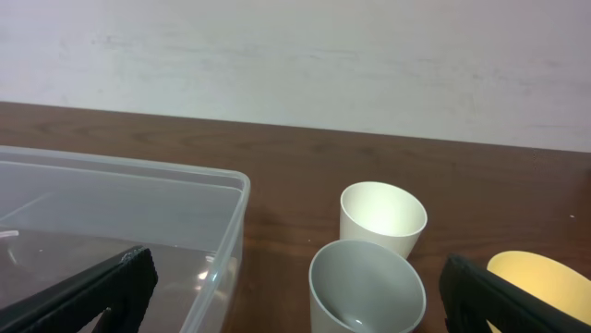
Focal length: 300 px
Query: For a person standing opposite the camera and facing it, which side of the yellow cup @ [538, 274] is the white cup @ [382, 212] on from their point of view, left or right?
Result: right
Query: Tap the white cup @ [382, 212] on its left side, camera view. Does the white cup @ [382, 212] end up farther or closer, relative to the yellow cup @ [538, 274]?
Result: closer
